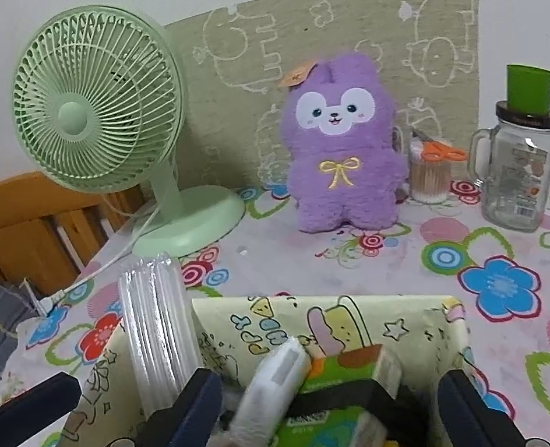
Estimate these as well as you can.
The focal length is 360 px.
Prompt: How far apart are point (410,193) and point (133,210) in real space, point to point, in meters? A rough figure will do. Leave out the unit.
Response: 0.46

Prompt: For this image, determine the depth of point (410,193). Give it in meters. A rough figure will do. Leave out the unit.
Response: 0.44

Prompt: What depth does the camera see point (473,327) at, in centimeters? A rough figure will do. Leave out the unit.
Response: 25

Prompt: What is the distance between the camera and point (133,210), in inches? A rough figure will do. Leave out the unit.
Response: 24

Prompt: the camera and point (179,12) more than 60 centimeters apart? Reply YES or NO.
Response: NO

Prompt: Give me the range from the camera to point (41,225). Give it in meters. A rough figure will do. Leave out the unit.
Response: 0.71

